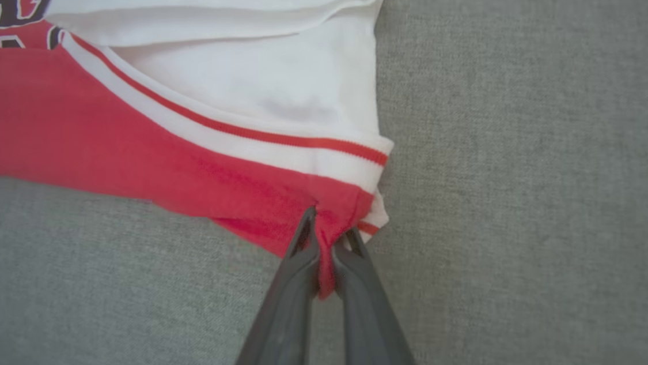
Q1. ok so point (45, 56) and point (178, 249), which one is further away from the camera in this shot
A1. point (45, 56)

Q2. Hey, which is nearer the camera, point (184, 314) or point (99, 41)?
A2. point (184, 314)

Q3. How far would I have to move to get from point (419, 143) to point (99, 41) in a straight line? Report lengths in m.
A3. 0.149

